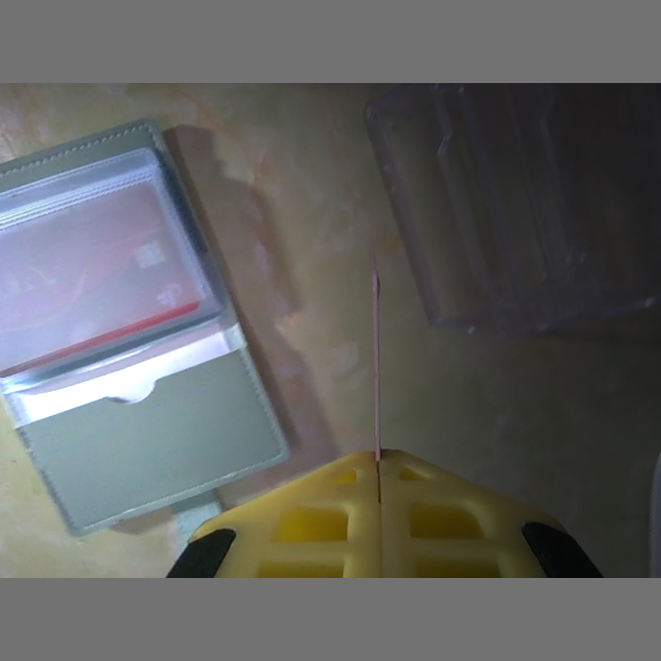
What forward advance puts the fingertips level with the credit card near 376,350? It's 12 cm.
